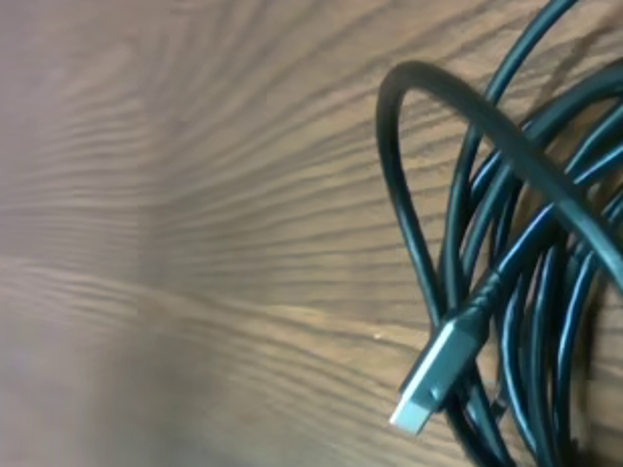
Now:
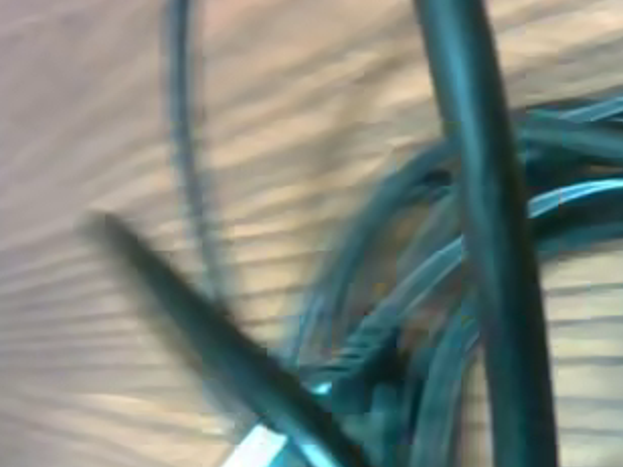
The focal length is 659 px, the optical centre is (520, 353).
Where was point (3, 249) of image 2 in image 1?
[209, 185]
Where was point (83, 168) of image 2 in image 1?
[277, 114]
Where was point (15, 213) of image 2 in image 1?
[219, 154]
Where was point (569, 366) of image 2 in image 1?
out of view
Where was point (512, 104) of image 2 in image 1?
out of view
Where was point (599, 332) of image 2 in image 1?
out of view
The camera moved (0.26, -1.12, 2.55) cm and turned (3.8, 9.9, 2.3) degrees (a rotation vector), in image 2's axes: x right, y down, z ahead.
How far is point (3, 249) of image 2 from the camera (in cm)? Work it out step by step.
Same point in image 1: (209, 185)
Lens distortion: too large to triangulate
Estimated depth: about 24.2 cm
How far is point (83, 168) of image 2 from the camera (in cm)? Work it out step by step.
Same point in image 1: (277, 114)
Lens distortion: small
Corrected for the turn = (277, 114) rotated by (-3.8, -9.9, -2.3) degrees = (135, 157)
Disparity in x = 135 - 83 = 52 px
Pixels from centre = 135 - 520 = -385 px
Depth = (focal length * move right - pixels from centre * move ahead) / disparity = (659 * 0.26 - (-385) * 2.55) / 52 = (171.34 - (-981.75)) / 52 = 1153.09 / 52 = 22.2 cm
